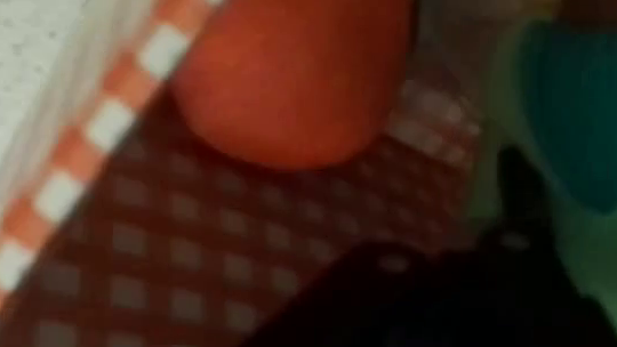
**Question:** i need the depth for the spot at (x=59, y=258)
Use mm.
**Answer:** approx. 138 mm

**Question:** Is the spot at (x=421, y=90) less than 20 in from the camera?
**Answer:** yes

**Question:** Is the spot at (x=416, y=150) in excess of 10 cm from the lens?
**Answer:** yes

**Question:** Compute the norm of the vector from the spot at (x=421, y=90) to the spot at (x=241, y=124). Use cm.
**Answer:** approx. 7.4 cm

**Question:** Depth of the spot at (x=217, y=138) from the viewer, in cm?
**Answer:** approx. 16.8 cm

